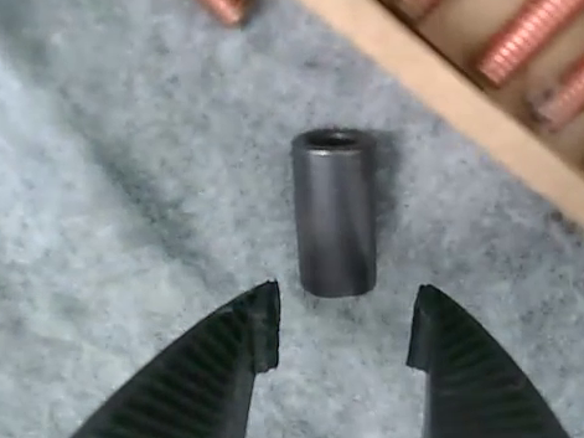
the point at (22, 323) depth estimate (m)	0.142
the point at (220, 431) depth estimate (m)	0.088
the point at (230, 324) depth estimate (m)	0.110
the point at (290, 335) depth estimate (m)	0.146
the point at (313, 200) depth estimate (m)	0.117
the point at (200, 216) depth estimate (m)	0.132
